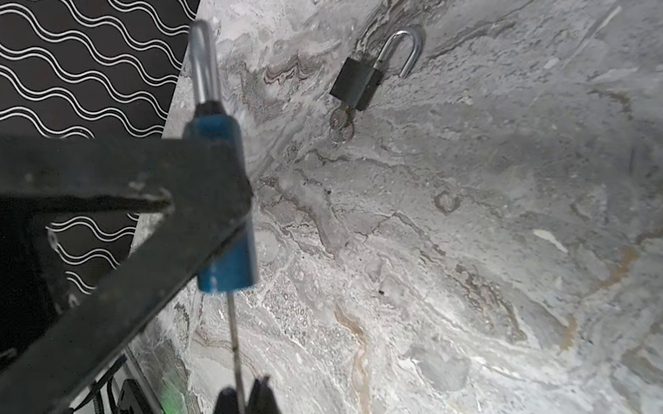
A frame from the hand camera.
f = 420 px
Operator: What's the depth to the surface at (230,288)?
Robot: 8.3 cm
Operator: the depth at the surface at (643,42)?
Robot: 19.7 cm
Operator: Estimate the distance from the camera to the surface at (224,286).
Robot: 8.3 cm
Operator: In terms of depth, which comes first from the camera: the surface at (610,281) or the surface at (537,113)?
Robot: the surface at (610,281)
Operator: If I drew a straight line from the surface at (537,113) to the surface at (466,405), how long would it be?
Robot: 13.2 cm
Operator: Camera distance of the surface at (266,60)?
Robot: 40.8 cm
Operator: What distance separates the surface at (466,405) from the camera?
Robot: 21.5 cm
